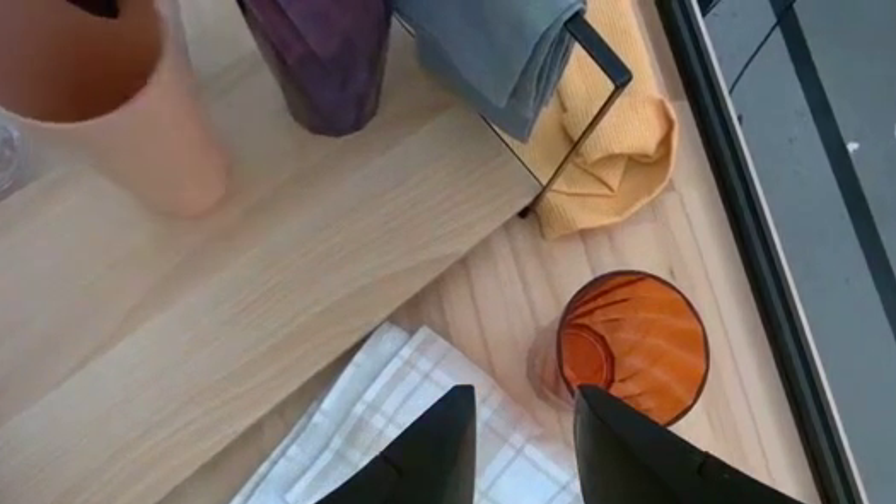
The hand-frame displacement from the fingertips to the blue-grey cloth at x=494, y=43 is 0.4 centimetres left, 8.4 centimetres up and 20.9 centimetres forward.
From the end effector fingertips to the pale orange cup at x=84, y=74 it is 28.1 centimetres.
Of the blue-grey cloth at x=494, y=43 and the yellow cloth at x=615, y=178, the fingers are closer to the blue-grey cloth.
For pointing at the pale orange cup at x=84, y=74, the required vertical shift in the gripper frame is up.
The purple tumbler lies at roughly 25.7 centimetres from the camera.
